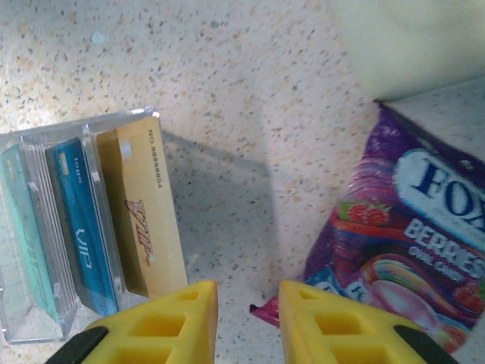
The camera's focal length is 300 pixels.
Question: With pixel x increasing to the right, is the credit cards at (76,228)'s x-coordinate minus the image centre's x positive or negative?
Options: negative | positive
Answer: negative

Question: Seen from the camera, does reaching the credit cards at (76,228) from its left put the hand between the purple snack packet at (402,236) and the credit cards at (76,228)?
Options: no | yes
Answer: no

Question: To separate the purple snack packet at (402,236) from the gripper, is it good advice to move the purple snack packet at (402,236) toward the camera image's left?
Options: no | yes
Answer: no

